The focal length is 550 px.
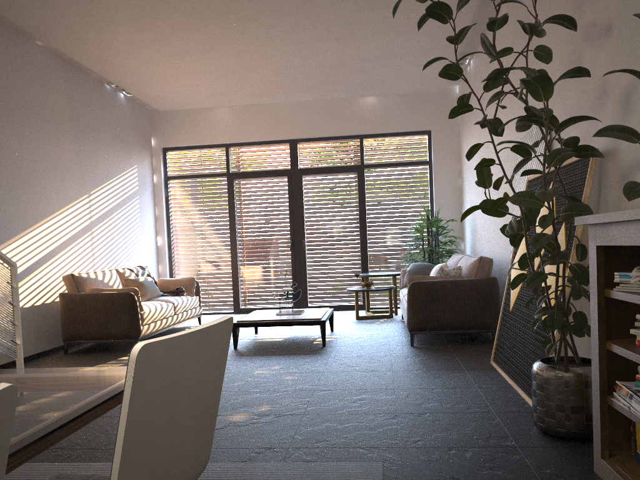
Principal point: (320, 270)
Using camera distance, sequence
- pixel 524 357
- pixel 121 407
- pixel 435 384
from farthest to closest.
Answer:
pixel 435 384, pixel 524 357, pixel 121 407

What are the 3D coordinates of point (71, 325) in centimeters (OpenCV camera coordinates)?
(-276, 61, 616)

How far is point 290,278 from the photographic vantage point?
9.47 metres

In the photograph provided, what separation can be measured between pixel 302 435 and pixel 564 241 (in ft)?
6.68

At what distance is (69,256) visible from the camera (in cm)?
679

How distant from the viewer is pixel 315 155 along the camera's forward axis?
9325 millimetres

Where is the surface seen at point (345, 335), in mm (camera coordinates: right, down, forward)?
(313, 791, 6684)

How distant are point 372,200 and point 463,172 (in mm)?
1535

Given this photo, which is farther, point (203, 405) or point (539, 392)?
point (539, 392)

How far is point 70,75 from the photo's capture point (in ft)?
22.9

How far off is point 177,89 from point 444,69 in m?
5.41

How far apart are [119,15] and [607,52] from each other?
14.4 ft

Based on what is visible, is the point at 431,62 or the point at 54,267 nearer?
the point at 431,62

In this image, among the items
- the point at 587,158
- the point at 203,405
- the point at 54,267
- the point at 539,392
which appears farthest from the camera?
the point at 54,267

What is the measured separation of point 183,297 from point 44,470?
4980mm

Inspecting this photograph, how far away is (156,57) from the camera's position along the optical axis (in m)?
6.59

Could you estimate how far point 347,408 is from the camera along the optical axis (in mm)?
3694

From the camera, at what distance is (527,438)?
3.00m

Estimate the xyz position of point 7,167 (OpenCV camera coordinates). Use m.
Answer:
(-3.22, -1.06, 5.70)

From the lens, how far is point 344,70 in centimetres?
737

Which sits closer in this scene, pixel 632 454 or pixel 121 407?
pixel 121 407

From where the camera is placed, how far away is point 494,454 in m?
2.79

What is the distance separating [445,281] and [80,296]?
398 centimetres
